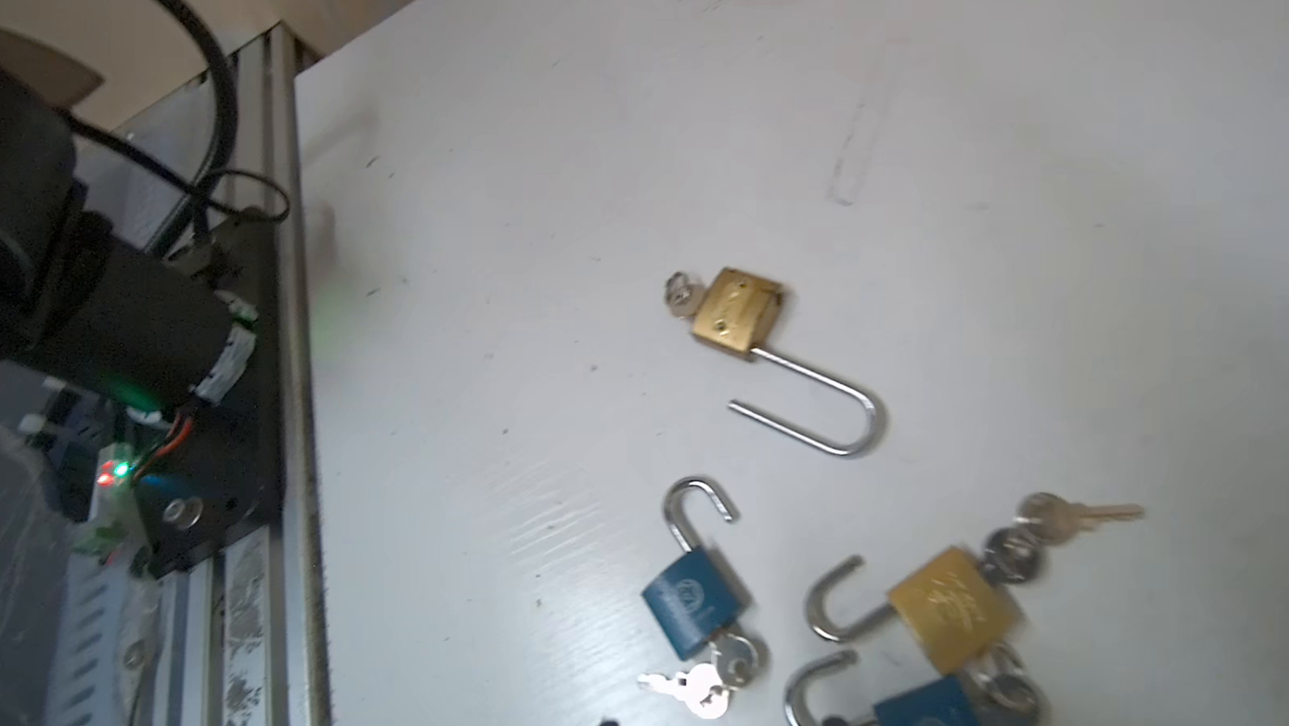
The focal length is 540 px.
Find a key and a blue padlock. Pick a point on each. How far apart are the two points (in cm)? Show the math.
Key: at (1052, 519), depth ≈ 16.1 cm
Blue padlock: at (690, 600), depth ≈ 17.0 cm
Difference across the image ≈ 11.0 cm
Depth difference = 17.0 − 16.1 = 0.9 cm
Straight-line distance = √(difference across the image² + depth difference²) = √(11.0² + 0.9²) = 11.0 cm
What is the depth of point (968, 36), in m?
0.240
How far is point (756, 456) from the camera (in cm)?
19.3
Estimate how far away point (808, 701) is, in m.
0.161
